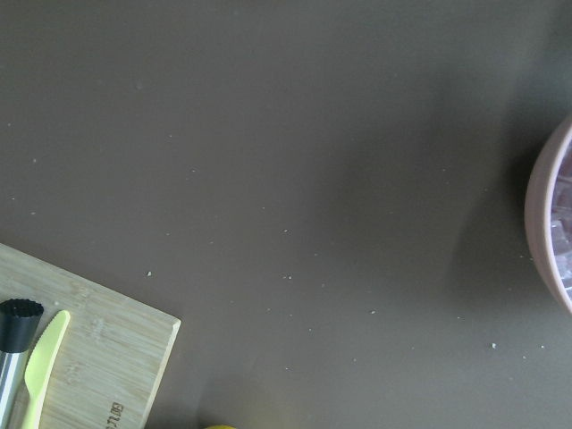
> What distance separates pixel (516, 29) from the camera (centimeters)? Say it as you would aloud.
Thirty-two centimetres
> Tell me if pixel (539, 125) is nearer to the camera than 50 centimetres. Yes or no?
Yes
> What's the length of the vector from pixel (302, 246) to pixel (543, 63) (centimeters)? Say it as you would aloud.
Twenty-four centimetres
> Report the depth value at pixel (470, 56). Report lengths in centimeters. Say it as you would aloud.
Thirty-two centimetres
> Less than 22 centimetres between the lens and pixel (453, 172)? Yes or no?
No
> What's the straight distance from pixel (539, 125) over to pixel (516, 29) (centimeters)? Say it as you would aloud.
Eight centimetres
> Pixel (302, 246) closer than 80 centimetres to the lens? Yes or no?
Yes
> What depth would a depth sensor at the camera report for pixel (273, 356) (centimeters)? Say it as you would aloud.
Thirty-six centimetres
